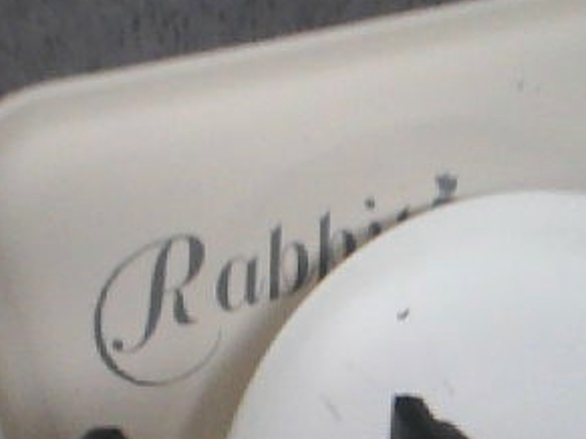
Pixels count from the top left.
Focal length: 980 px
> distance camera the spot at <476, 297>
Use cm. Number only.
24.4
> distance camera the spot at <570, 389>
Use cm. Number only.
24.7
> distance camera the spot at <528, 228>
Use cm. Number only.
24.5
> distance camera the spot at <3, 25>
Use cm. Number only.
23.8
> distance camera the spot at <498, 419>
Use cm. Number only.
23.8
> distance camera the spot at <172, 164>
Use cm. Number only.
23.6
